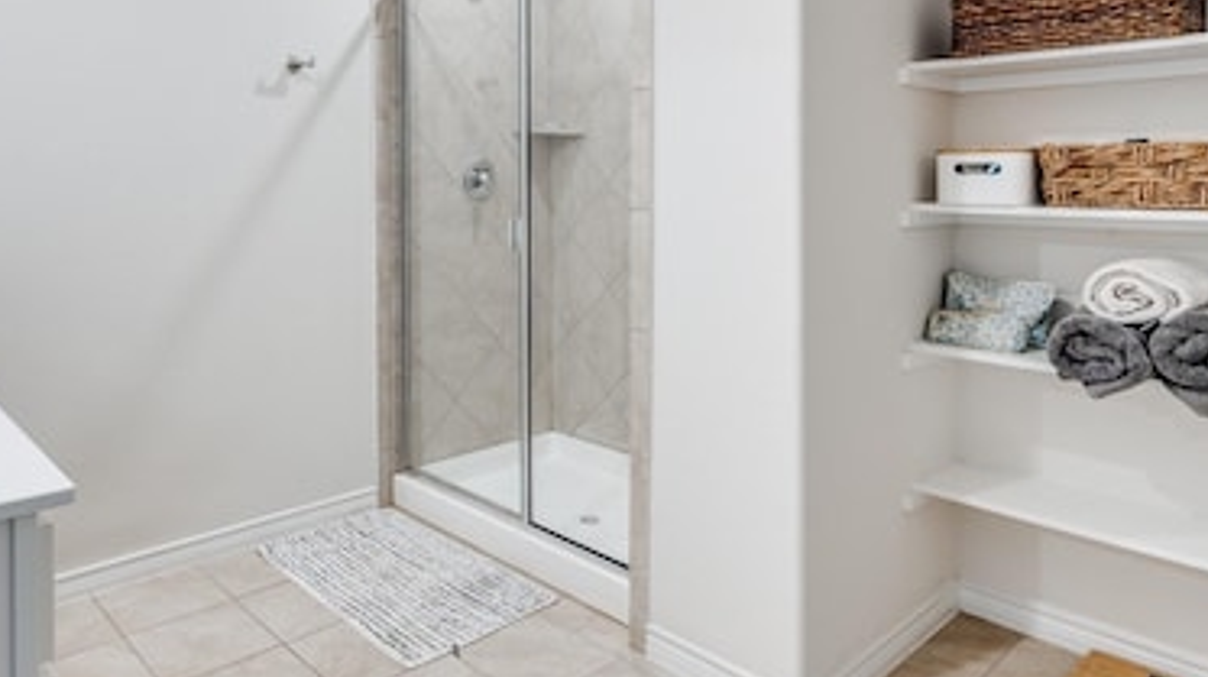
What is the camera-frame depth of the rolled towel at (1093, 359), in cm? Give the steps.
Edges: (1047, 354), (1149, 354)
Real size across the line of sight ≈ 20.0 cm
Size in the image = 1149 - 1047 = 102 px
Focal length ≈ 900 px
Distance = focal length · real size / size in the image = 900 · 20.0 / 102 = 176.5 cm
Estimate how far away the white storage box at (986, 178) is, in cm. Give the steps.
Edges: (935, 179), (1037, 178)
Real size across the line of sight ≈ 22.6 cm
Size in the image = √((1037 - 935)² + (179 - 178)²) = 102 px
Distance = focal length · real size / size in the image = 900 · 22.6 / 102 = 199.4 cm
